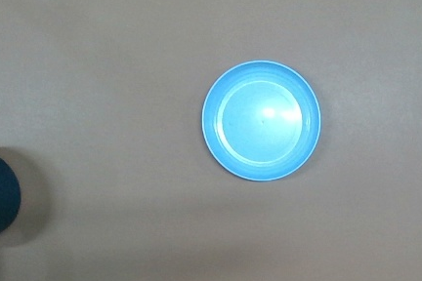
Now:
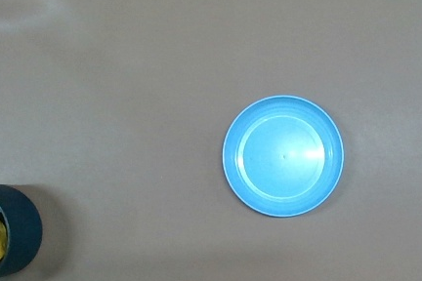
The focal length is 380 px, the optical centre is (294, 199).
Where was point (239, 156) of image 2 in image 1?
[219, 121]
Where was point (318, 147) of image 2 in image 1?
[296, 113]
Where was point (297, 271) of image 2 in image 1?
[275, 232]
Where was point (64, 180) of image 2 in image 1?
[40, 142]
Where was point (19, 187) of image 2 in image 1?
out of view
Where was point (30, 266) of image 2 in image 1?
[11, 228]
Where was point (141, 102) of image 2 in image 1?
[116, 64]
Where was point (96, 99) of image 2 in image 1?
[68, 58]
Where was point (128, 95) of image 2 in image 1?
[103, 55]
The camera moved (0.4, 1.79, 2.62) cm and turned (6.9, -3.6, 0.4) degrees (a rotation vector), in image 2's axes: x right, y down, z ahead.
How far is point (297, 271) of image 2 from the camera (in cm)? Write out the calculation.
In image 1: (275, 232)
Lens distortion: small
Corrected for the turn = (275, 232) rotated by (-6.9, 3.6, -0.4) degrees = (299, 279)
Disparity in y = 279 - 271 = 8 px, too small to triangulate
Estimated depth ≈ 64.3 cm
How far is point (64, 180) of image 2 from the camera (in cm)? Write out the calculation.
In image 1: (40, 142)
Lens distortion: small
Corrected for the turn = (40, 142) rotated by (-6.9, 3.6, -0.4) degrees = (75, 191)
Disparity in x = 75 - 64 = 11 px
Pixels from centre = 75 - 294 = -219 px
Depth = (focal length * move right - pixels from centre * move ahead) / disparity = (380 * 0.4 - (-219) * 2.62) / 11 = (152 - (-573.78)) / 11 = 725.78 / 11 = 66.0 cm
